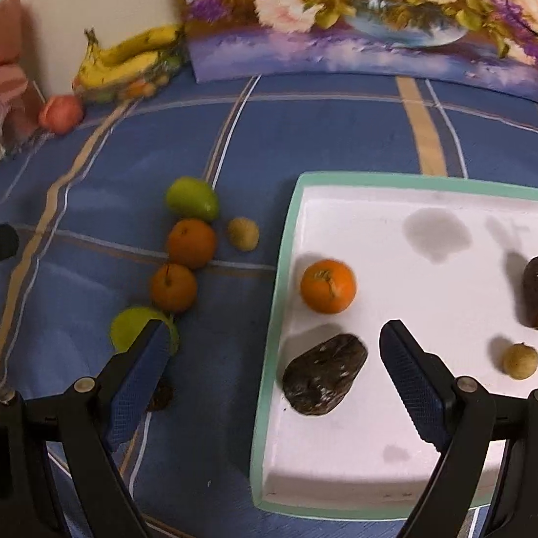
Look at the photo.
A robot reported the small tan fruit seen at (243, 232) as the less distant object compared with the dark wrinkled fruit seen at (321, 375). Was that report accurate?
no
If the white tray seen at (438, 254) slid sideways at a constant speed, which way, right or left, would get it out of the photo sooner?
right
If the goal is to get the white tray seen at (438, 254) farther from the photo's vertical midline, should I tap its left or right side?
left
